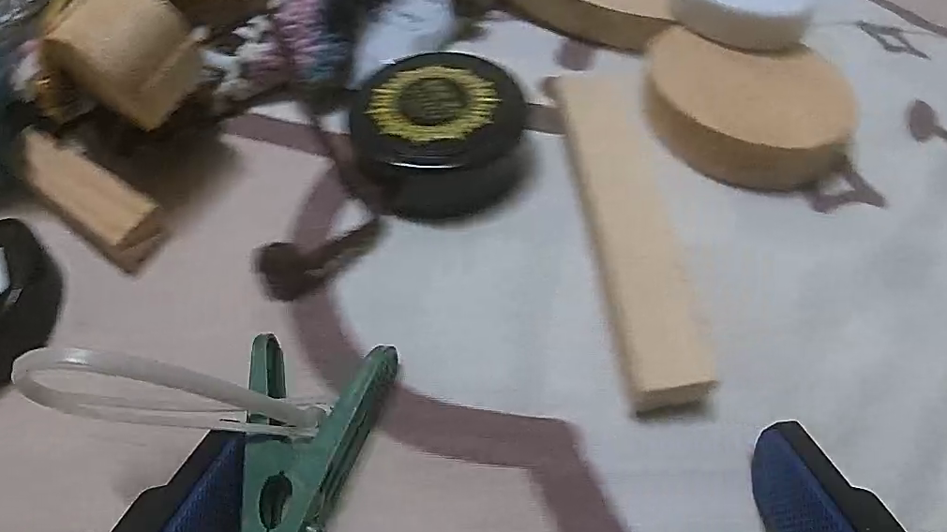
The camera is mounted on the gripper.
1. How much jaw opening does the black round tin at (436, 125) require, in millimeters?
About 42 mm.
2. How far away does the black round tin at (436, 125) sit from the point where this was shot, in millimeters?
Around 138 mm.
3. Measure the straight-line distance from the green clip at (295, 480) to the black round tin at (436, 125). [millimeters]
I'd say 88 mm.
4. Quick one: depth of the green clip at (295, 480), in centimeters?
Its depth is about 9.7 cm.
